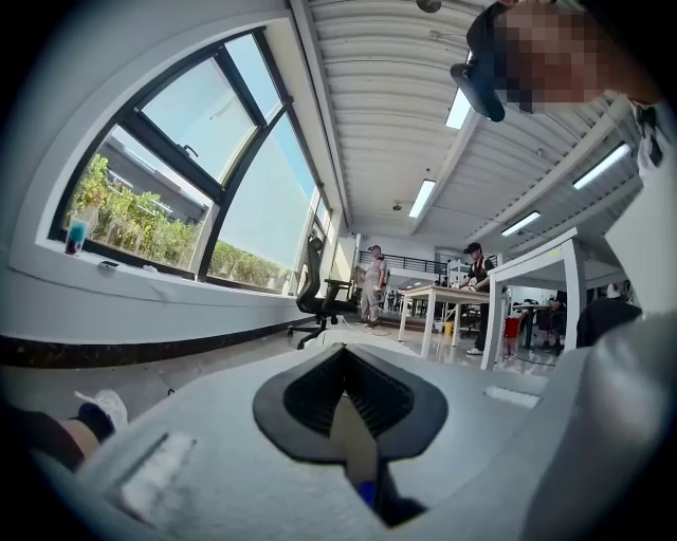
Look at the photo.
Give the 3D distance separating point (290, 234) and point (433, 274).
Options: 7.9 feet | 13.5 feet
13.5 feet
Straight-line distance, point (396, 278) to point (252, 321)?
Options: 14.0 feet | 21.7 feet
14.0 feet
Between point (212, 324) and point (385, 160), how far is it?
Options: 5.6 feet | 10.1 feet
10.1 feet
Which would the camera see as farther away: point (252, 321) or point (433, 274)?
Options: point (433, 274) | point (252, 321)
point (433, 274)
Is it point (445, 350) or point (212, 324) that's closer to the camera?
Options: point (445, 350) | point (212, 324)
point (212, 324)
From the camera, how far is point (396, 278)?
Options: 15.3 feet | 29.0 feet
15.3 feet
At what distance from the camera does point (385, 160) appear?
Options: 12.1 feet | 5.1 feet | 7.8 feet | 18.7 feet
7.8 feet
